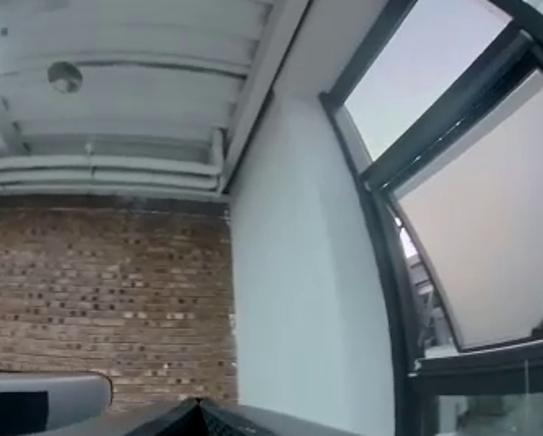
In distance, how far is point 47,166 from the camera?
136.7cm

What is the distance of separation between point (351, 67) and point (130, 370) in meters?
2.304

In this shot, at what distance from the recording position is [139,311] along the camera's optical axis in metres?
1.442

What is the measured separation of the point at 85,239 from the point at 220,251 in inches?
43.26

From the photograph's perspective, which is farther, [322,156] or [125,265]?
[125,265]

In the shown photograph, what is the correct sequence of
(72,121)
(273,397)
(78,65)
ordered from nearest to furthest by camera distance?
(273,397), (78,65), (72,121)

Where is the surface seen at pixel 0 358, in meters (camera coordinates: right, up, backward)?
(-1.768, -0.857, -0.806)

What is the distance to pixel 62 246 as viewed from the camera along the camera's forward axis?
4.672 ft

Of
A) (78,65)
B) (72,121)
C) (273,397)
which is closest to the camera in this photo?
(273,397)

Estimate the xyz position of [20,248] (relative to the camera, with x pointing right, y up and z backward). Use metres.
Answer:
(-1.883, -0.121, -1.255)

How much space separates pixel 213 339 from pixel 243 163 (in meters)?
1.383

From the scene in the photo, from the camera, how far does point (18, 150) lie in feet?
4.615

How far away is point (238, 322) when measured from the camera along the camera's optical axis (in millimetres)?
1671

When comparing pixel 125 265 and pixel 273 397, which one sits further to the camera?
pixel 125 265

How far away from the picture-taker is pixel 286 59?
4.654ft

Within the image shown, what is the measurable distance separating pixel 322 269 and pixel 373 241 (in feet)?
0.914

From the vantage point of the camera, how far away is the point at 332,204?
3.551 ft

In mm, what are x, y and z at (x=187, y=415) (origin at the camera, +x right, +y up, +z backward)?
(-30, -79, -74)

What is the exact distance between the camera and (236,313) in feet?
5.629

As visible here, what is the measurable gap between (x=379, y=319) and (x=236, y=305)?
3.682 ft

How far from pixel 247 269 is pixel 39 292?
153.4cm

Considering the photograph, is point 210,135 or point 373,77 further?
point 210,135

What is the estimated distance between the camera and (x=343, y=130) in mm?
1383
